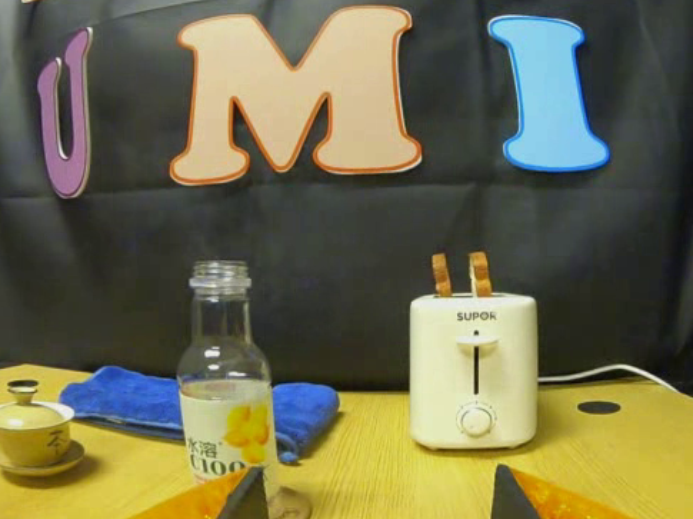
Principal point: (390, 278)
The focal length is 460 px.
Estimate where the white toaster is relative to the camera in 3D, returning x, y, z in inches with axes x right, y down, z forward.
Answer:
(3.2, 4.4, 17.0)
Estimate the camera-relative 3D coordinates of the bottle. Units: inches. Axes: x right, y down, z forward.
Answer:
(-4.2, 2.8, 10.9)
